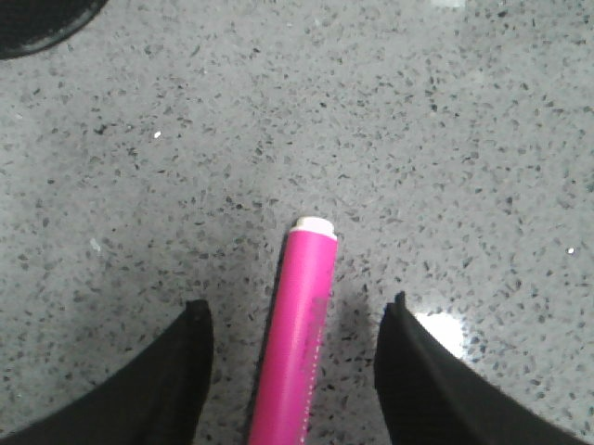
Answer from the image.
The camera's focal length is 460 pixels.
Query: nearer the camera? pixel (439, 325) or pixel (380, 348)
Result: Pixel (380, 348) is closer to the camera.
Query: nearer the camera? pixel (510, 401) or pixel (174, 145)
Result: Pixel (510, 401) is closer to the camera.
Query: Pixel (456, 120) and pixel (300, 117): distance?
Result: Roughly 0.055m.
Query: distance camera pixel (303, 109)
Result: It's roughly 0.165m from the lens.
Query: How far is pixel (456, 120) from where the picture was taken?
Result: I'd estimate 0.162m.
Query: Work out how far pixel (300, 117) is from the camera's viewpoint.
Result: The camera is 0.164m from pixel (300, 117).
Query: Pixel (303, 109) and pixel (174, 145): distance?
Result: Roughly 0.048m in a straight line.
